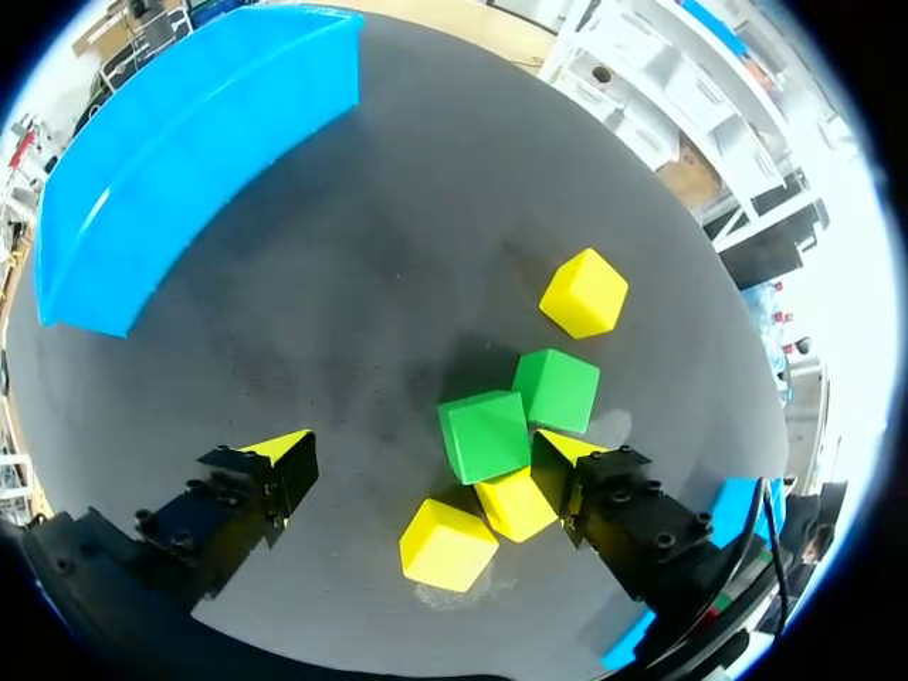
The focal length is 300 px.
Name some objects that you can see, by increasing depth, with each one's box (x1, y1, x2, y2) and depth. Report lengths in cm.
1. yellow cube: [538, 428, 610, 467]; 8.4 cm
2. yellow cube: [400, 499, 498, 593]; 9.2 cm
3. yellow cube: [474, 467, 556, 542]; 9.8 cm
4. green cube: [437, 390, 531, 485]; 10.3 cm
5. green cube: [514, 349, 600, 433]; 11.0 cm
6. yellow cube: [539, 248, 629, 339]; 12.0 cm

